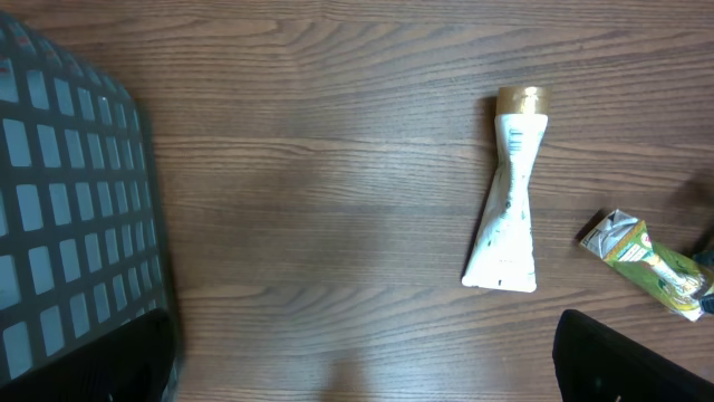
Tool tip moves 0.3 m along its heading. Still short of the basket seen at x=67, y=223 afterwards? Reply YES or NO.
NO

Tool tip moves 0.38 m along its heading. Still short of the tube seen at x=512, y=195 afterwards? Reply YES or NO.
NO

Tool tip moves 0.47 m along its heading. Still short of the packet seen at x=646, y=256 afterwards? Reply YES or NO.
NO

Is the packet seen at x=646, y=256 on the gripper's right or left side?
Right

how much to nudge the hand left or right for the tube seen at x=512, y=195
Right: 0.151 m

Give the horizontal offset in the image from the fingertips to the basket seen at x=67, y=223.
Left: 0.189 m

